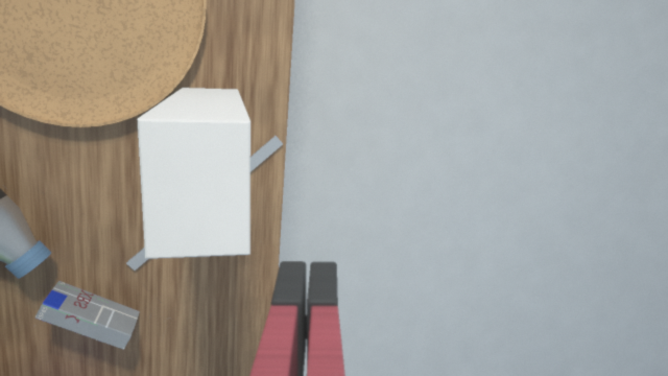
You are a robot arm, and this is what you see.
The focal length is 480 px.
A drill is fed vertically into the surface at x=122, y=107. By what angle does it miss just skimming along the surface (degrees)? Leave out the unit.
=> 67
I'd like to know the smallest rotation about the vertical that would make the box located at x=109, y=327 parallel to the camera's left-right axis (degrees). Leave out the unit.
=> 31
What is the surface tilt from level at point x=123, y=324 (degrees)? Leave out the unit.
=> 90
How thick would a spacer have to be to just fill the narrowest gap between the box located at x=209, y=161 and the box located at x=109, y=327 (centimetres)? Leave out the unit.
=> 15
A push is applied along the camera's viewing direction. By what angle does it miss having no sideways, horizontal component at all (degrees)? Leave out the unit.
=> 19
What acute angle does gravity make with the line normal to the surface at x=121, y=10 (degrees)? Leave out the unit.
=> 0
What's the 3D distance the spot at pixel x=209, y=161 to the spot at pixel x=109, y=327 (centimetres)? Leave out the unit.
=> 27
